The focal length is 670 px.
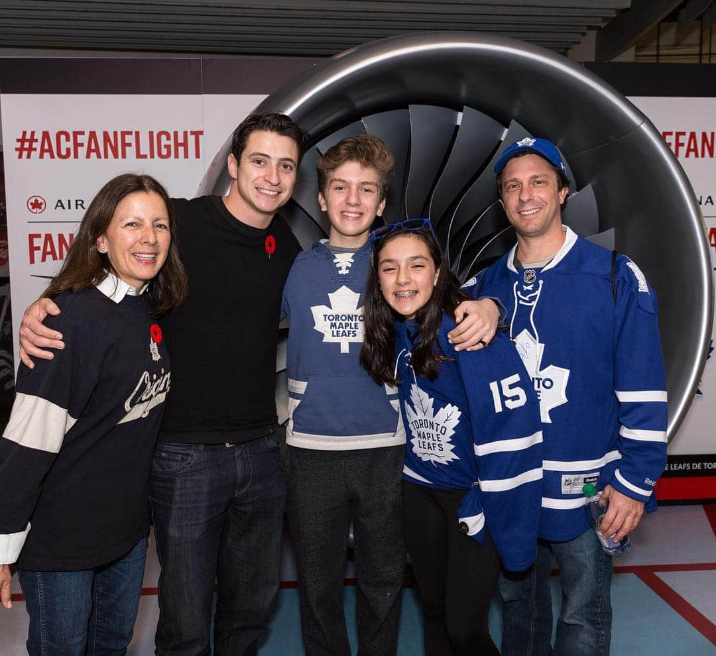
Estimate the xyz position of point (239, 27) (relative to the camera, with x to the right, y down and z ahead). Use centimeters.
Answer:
(-76, -194, 433)

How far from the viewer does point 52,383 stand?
1.40 metres

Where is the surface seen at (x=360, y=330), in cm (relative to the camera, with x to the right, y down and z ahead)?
(1, 1, 186)

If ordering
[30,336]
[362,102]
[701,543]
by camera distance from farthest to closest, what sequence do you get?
[701,543]
[362,102]
[30,336]

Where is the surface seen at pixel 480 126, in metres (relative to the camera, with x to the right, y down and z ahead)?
(0.44, -0.73, 2.42)

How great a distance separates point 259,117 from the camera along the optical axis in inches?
72.6

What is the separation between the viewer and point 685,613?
2650 millimetres

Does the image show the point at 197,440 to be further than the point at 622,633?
No

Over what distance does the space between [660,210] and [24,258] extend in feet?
8.71

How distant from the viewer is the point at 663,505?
12.4 ft

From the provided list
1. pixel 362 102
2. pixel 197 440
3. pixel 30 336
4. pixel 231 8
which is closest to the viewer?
pixel 30 336

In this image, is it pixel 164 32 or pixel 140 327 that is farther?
pixel 164 32

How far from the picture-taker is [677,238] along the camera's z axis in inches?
87.4

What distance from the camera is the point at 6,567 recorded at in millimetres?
1416

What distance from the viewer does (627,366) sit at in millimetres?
1700

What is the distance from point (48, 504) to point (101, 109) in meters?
2.12

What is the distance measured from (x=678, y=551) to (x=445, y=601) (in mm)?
2004

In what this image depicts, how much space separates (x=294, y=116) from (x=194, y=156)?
1.30 m

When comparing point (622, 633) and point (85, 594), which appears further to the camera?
point (622, 633)

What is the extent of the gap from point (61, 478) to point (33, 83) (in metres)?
2.20

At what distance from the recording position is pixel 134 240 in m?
1.54

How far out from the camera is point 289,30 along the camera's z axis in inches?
173

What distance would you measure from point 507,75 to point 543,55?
0.12 metres
